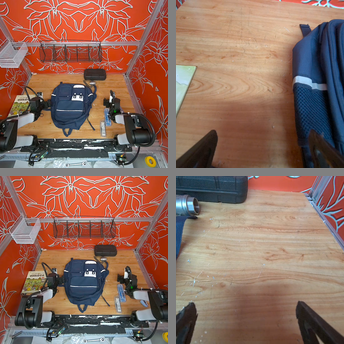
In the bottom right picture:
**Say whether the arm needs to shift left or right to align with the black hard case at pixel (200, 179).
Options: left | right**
left

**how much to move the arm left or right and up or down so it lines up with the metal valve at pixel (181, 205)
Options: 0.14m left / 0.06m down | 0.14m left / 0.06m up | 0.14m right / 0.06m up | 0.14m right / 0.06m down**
0.14m left / 0.06m up

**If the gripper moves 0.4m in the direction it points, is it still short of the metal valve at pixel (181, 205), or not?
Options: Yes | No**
No

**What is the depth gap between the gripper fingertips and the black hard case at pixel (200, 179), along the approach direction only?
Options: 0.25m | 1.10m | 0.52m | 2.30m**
0.25m

